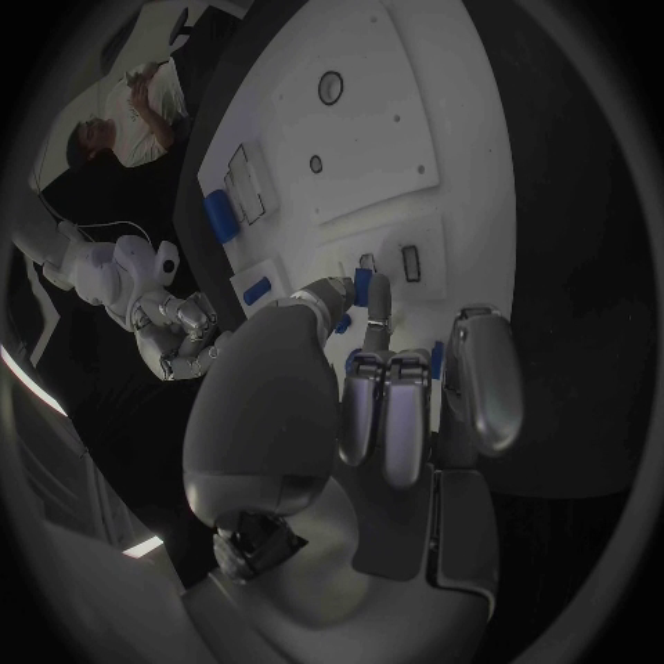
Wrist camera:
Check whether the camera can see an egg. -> No
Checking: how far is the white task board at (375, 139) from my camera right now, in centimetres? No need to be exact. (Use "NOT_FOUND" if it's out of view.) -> 10 centimetres
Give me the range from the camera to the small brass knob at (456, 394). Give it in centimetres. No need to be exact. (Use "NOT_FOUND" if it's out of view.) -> NOT_FOUND
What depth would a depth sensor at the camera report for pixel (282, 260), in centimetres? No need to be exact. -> 21 centimetres
